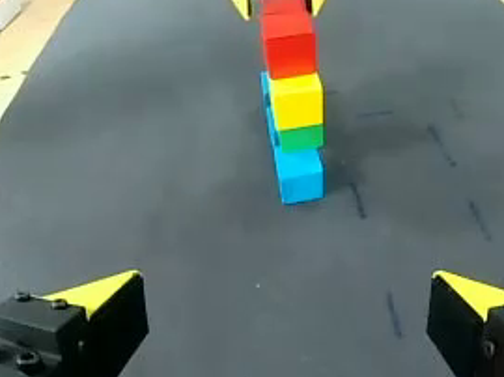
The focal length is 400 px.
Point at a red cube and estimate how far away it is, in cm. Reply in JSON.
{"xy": [286, 32], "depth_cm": 22.1}
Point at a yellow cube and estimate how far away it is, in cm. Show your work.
Location: (295, 96)
Opposite edges: (273, 105), (321, 98)
Size in the image = sqrt((321 - 273)^2 + (105 - 98)^2) = 49 px
True size ≈ 2.9 cm
Depth = focal length * true size / size in the image = 400 * 2.9 / 49 = 23.7 cm
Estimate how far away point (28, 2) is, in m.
2.648
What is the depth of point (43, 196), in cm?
29.6
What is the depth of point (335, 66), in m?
0.396
